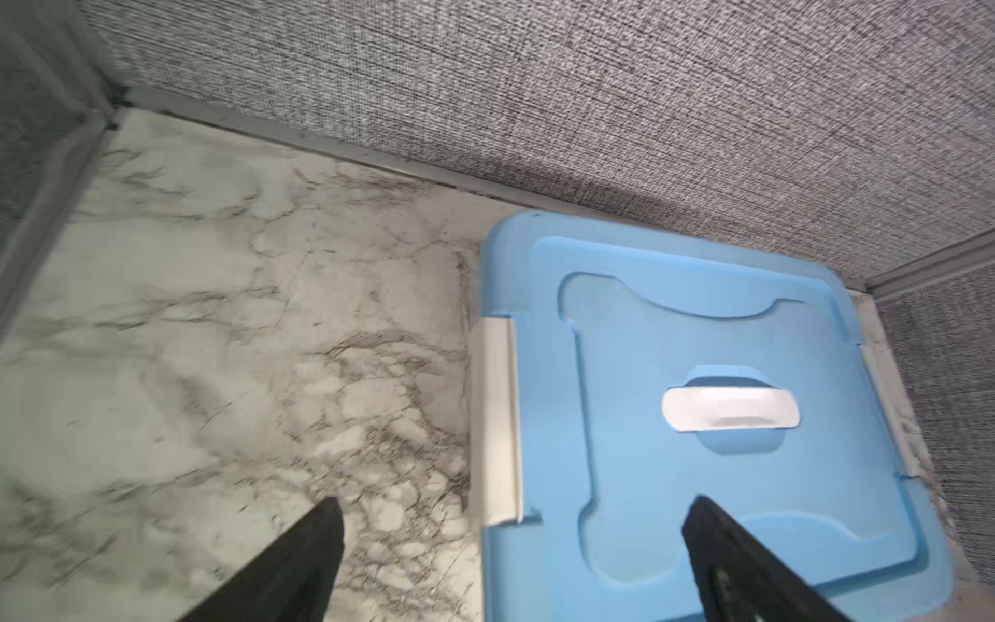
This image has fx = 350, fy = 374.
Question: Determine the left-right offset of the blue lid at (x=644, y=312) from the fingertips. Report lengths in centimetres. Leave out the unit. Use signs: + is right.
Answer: 8.9

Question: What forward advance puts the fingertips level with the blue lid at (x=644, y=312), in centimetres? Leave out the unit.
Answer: 14.2

